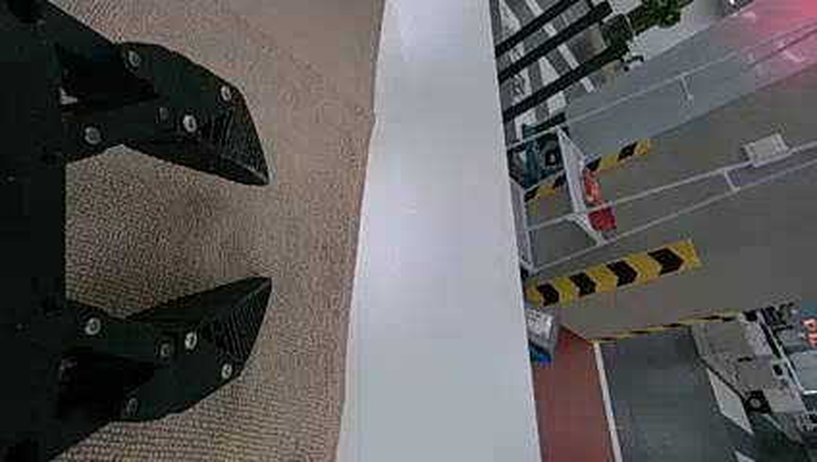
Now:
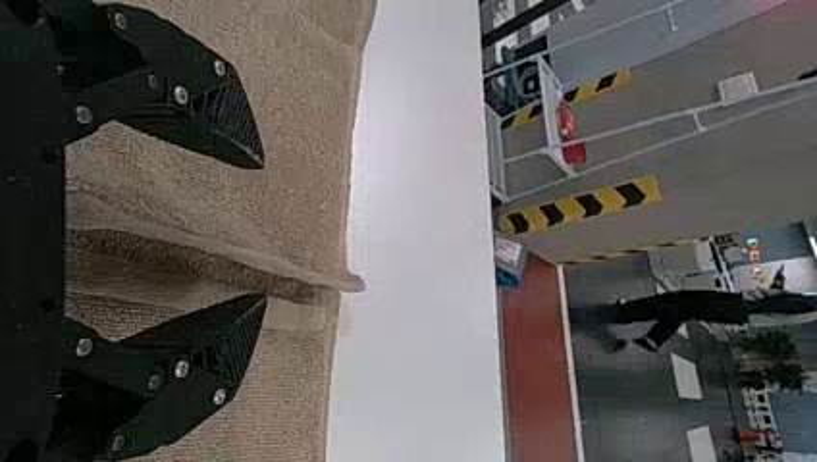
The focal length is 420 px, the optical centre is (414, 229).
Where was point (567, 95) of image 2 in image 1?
[589, 165]
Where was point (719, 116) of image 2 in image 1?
[751, 176]
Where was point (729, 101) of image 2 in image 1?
[758, 161]
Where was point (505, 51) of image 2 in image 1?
[525, 127]
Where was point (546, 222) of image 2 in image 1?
[577, 292]
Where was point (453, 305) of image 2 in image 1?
[474, 320]
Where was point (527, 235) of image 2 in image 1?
[557, 307]
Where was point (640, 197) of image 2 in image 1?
[677, 263]
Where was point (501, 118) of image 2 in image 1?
[525, 190]
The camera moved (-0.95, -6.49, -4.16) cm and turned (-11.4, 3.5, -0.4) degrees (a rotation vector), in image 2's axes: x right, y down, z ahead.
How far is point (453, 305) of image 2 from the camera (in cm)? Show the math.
In image 1: (474, 320)
Lens distortion: small
With the camera's turn undone = (474, 320) rotated by (11.4, -3.5, 0.4) degrees = (447, 235)
Disparity in y = 235 − 305 = -70 px
Pixels from centre = 235 − 229 = 6 px
Depth = (focal length × move down − pixels from centre × move ahead) ÷ disparity = (420 × (-6.49) − 6 × (-4.16)) ÷ (-70) = (-2725.8 − (-24.96)) ÷ (-70) = -2700.84 ÷ (-70) = 38.6 cm
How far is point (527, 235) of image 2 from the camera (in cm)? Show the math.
In image 1: (557, 307)
Lens distortion: small
With the camera's turn undone = (557, 307) rotated by (11.4, -3.5, 0.4) degrees = (526, 223)
Disparity in y = 223 − 235 = -12 px
Pixels from centre = 223 − 229 = -6 px
Depth = (focal length × move down − pixels from centre × move ahead) ÷ disparity = (420 × (-6.49) − (-6) × (-4.16)) ÷ (-12) = (-2725.8 − 24.96) ÷ (-12) = -2750.76 ÷ (-12) = 229.2 cm
